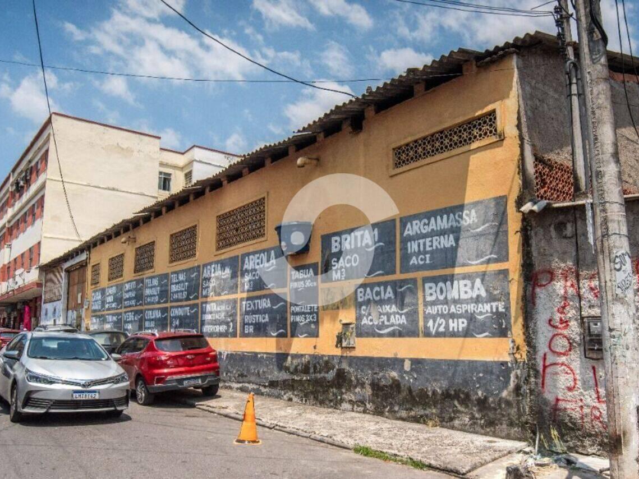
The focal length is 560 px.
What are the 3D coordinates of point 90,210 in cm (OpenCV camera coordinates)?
(-1356, -171, 3330)

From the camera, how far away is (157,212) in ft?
63.4

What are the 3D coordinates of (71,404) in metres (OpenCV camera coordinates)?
(-3.82, 2.55, 8.68)

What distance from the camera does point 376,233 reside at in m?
10.3

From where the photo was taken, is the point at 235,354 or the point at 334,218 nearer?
the point at 334,218

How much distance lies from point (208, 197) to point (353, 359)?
25.6 ft

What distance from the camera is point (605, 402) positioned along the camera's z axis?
22.9 ft

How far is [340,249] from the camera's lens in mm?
11151

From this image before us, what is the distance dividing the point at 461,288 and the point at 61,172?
29.5m

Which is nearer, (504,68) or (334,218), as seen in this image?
(504,68)

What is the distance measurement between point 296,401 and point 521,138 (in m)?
6.96

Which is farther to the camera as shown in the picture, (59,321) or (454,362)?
(59,321)

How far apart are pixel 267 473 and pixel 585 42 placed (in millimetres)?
5936

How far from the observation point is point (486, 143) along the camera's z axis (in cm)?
855

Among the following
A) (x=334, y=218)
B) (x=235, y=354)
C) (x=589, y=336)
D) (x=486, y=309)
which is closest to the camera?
(x=589, y=336)

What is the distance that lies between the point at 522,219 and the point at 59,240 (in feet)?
101

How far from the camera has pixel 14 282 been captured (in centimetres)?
3758

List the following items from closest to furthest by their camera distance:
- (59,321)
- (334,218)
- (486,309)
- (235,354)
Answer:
(486,309) < (334,218) < (235,354) < (59,321)

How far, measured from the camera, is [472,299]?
851 cm

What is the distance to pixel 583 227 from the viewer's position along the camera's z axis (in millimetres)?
7324

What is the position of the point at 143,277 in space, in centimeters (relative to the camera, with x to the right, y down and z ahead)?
(-623, 134, 1991)

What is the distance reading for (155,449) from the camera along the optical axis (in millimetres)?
7368

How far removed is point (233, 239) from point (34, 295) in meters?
27.0
